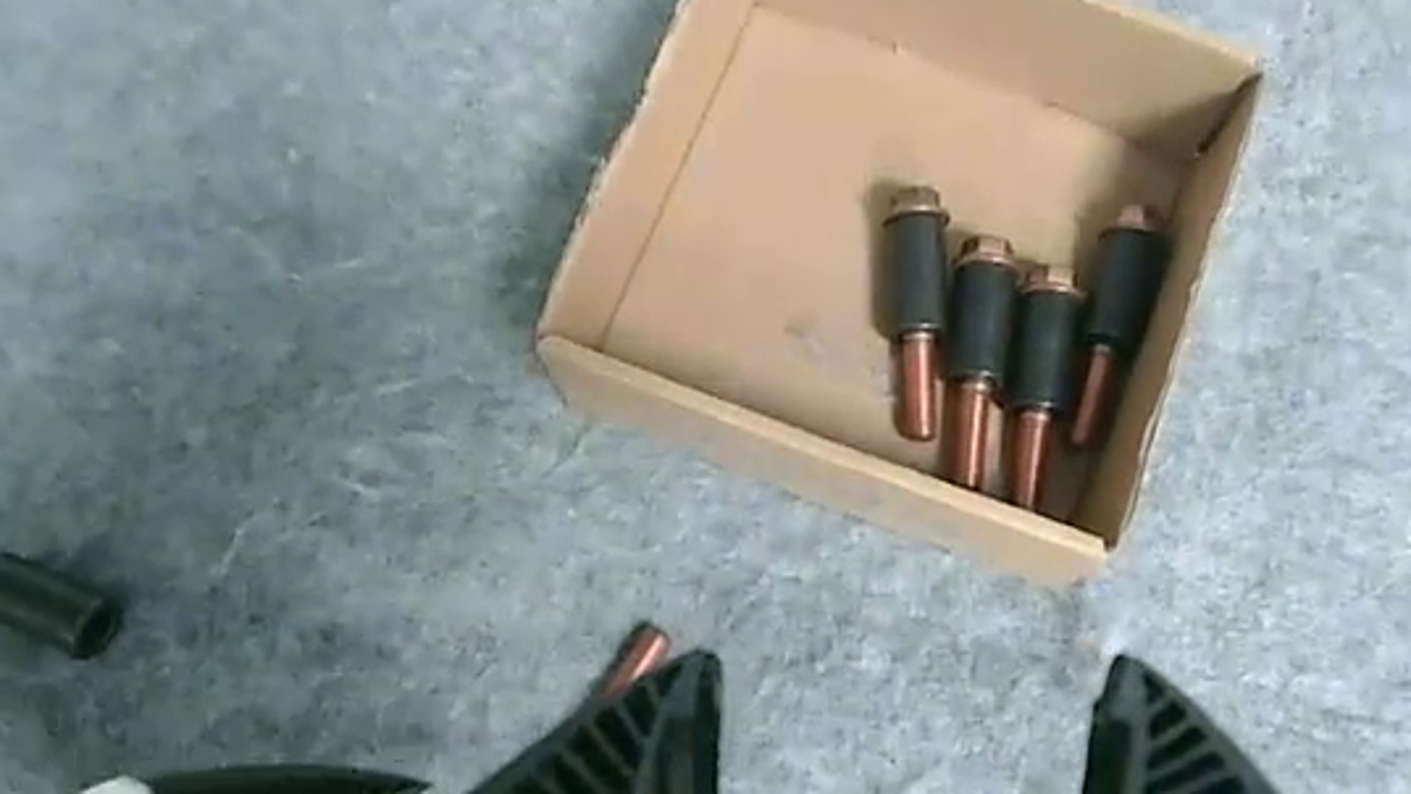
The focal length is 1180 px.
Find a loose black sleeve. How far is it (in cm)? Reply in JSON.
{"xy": [43, 603], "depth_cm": 31.3}
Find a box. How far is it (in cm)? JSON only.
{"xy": [652, 230], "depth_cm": 35.8}
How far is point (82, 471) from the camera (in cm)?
33.5
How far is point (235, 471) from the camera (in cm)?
33.6
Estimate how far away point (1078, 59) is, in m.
0.351
